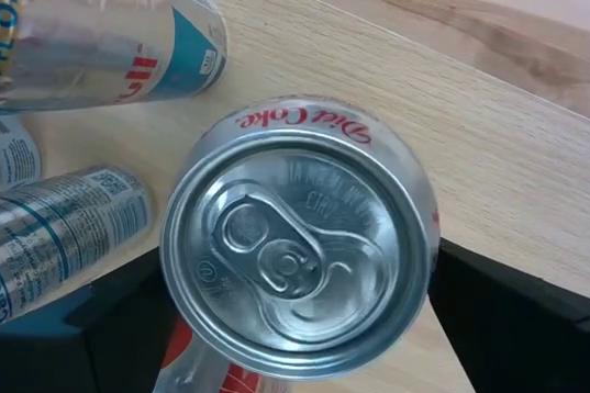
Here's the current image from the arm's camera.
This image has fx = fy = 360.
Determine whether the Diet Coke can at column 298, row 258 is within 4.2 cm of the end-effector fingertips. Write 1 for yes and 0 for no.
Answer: 1
